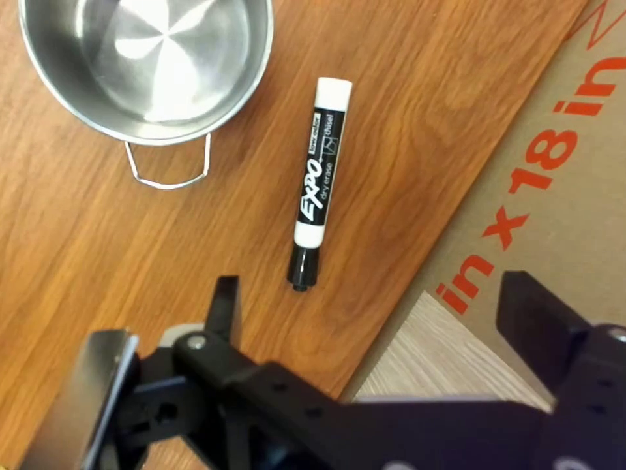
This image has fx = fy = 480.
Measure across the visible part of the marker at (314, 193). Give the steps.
Real size ≈ 12.0 cm
Edge pixels: (297, 290), (335, 79)
Apparent size = √((335 − 297)² + (290 − 79)²) = 214 px
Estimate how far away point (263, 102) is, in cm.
26.0
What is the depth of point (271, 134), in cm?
26.5
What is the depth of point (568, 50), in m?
0.273
